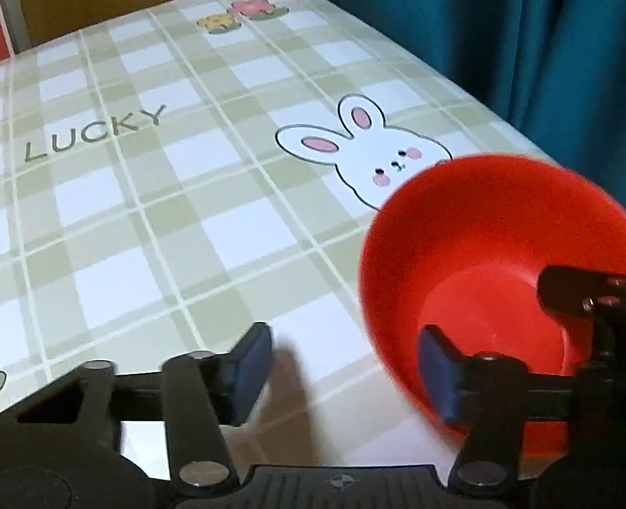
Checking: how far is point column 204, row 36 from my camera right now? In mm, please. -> ~367 mm
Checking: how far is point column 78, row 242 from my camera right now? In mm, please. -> ~225 mm
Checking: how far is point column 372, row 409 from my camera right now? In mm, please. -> ~166 mm
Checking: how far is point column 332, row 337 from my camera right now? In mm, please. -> ~190 mm
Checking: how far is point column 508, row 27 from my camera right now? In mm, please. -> ~371 mm
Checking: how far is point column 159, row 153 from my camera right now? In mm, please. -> ~277 mm
